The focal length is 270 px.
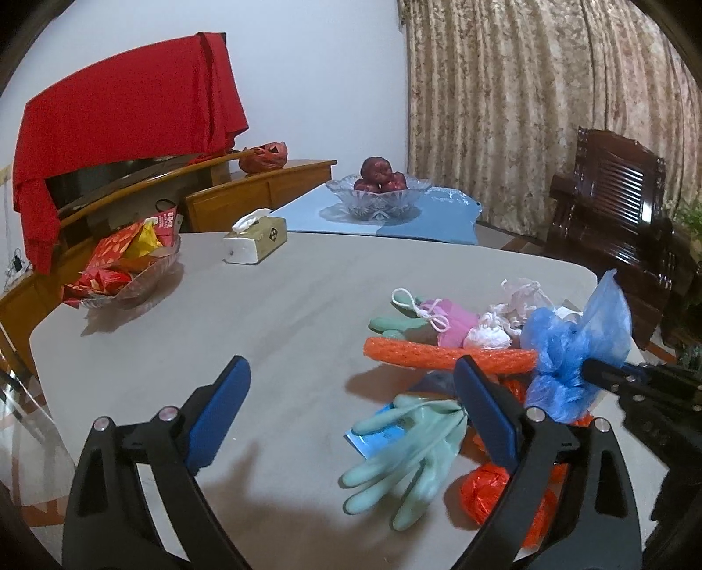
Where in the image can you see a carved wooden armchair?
(614, 211)

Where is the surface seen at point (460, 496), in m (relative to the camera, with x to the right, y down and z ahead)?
(0.074, 0.144, 0.134)

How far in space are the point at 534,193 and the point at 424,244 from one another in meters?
1.83

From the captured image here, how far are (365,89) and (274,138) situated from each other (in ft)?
3.06

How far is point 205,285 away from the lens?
431 millimetres

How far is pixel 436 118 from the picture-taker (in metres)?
1.98

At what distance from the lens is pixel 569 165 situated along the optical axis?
131.7cm

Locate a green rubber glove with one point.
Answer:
(408, 447)

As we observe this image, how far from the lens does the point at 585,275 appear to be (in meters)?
0.40

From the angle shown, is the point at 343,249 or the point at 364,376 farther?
the point at 343,249

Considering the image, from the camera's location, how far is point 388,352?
198 millimetres

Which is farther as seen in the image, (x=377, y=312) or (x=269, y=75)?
(x=269, y=75)

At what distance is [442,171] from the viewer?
2.18 m

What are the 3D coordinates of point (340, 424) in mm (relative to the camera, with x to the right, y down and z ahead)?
(-11, 118, 212)

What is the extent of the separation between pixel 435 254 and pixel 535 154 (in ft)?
6.15

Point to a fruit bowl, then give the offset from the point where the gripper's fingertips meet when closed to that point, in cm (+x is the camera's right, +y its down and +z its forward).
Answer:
(377, 198), offset (5.5, -23.2, 44.4)

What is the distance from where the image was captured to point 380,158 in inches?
24.08

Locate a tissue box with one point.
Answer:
(255,241)

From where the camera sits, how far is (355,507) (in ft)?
0.46

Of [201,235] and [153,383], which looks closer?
[153,383]

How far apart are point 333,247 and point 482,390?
1.541 ft
